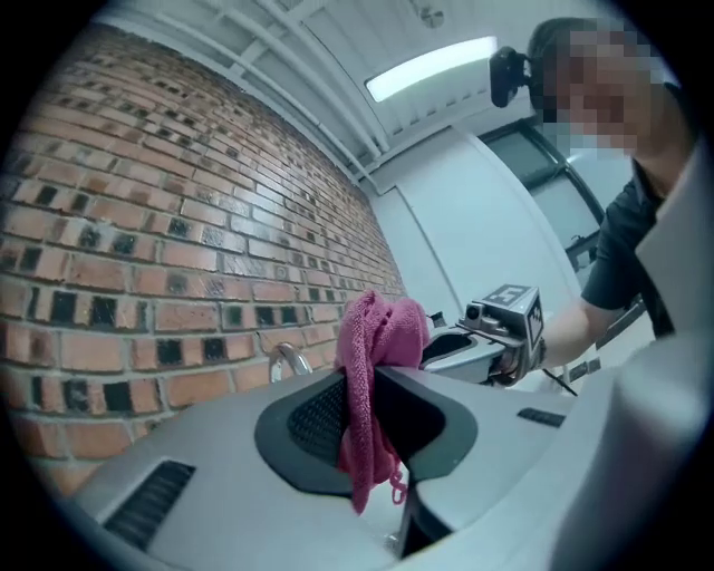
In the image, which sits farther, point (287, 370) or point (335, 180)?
point (335, 180)

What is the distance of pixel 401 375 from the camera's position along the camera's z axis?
0.283 ft

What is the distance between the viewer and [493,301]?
18.3cm

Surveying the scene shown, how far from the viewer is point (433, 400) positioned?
0.058 meters

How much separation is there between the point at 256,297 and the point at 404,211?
1.640 meters

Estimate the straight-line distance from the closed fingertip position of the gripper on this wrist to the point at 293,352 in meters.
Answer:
0.125

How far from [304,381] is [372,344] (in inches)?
1.74

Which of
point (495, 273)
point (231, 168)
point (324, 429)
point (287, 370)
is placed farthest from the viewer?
point (495, 273)

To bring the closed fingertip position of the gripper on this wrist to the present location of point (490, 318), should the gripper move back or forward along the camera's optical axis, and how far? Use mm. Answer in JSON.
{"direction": "forward", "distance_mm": 68}

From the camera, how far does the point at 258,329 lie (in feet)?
1.072

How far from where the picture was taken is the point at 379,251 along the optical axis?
1.333m

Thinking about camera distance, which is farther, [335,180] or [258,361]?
[335,180]

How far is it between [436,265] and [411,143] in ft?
4.680

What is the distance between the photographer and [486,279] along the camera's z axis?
117.9cm

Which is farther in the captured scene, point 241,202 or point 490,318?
point 241,202

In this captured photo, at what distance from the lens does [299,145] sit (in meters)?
0.875

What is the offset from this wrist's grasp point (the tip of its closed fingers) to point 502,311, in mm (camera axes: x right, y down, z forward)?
(160, -20, 51)

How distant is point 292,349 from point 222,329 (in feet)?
0.618

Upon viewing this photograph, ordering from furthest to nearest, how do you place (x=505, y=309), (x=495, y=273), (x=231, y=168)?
(x=495, y=273), (x=231, y=168), (x=505, y=309)

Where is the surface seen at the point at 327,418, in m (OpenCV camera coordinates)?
(-0.016, 0.070, 0.072)

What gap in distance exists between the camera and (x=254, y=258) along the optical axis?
0.385 m

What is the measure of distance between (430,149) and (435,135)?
24.8 cm

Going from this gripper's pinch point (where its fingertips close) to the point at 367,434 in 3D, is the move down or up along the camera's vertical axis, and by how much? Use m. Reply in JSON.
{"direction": "down", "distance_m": 0.038}

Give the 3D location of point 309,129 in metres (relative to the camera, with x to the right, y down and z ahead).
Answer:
(-0.424, -1.313, 1.106)

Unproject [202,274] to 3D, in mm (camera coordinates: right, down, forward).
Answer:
(-310, -17, 262)

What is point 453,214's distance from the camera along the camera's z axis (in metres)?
1.360

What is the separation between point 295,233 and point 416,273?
1.210 m
